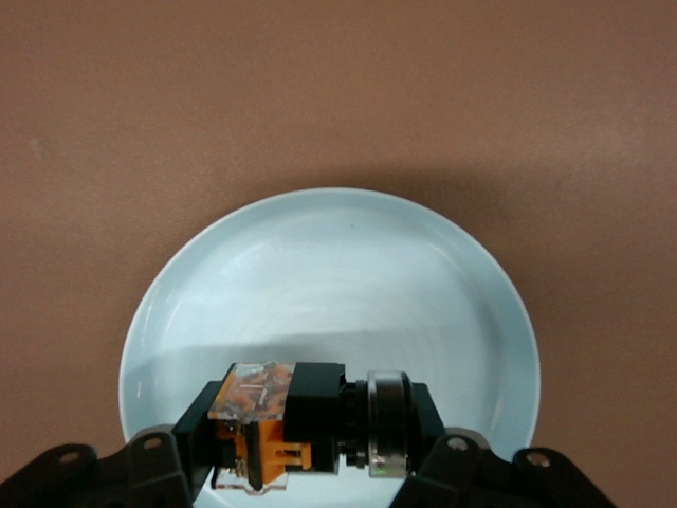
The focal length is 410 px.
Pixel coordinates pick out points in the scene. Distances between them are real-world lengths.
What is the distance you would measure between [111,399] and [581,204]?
0.244 meters

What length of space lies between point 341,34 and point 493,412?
0.188 meters

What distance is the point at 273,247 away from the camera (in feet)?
0.598

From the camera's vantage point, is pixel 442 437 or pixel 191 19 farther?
pixel 191 19

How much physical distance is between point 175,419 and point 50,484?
99mm

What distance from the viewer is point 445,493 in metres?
0.085

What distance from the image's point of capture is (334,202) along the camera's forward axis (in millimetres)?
174

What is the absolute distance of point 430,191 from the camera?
0.190m

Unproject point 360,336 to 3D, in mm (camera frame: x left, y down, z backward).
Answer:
(-9, 36, -192)

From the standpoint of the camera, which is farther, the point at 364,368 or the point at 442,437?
the point at 364,368

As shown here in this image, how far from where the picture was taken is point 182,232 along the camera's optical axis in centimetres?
18.7

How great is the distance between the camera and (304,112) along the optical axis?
0.183 m

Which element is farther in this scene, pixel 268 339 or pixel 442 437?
pixel 268 339

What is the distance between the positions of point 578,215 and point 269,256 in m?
0.148

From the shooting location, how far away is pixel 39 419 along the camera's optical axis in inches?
7.67

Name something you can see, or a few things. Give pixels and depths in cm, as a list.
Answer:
- light blue plate [327, 265]: 18.6 cm
- orange switch [306, 423]: 12.5 cm

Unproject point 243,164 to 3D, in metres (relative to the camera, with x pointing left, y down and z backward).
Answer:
(0.044, -0.042, -0.184)

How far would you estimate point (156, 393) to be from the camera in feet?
0.605
